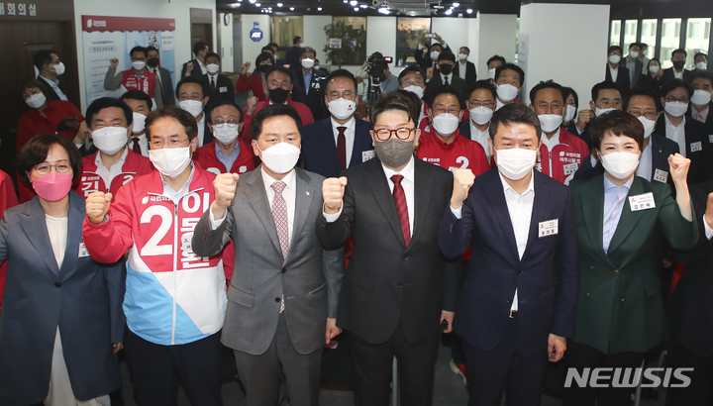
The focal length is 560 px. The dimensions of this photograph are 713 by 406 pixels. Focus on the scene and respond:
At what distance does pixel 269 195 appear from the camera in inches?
101

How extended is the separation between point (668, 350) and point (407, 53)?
2109 centimetres

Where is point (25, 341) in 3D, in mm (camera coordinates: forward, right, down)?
(2631, -1560, 651)

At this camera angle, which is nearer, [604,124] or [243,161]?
[604,124]

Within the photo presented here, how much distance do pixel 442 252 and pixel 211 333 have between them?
1.13 meters

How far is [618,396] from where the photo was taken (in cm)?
273

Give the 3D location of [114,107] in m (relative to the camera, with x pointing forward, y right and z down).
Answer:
(3.58, -1.55, -0.61)

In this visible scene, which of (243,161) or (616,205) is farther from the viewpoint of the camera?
(243,161)

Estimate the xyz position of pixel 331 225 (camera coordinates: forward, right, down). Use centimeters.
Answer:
(235, -11, 9)

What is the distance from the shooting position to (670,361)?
2836mm

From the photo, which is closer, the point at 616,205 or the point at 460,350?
the point at 616,205

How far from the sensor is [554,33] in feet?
22.5

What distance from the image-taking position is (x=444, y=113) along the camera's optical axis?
387 cm

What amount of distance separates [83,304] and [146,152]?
199 centimetres

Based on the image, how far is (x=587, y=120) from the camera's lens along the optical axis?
183 inches

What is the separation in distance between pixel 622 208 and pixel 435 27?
2090 centimetres

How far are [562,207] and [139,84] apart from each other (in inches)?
271

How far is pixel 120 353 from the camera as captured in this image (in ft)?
12.7

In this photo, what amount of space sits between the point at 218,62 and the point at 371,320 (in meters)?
7.76

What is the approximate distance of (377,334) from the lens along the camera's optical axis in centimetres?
254

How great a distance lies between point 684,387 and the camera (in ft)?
9.11
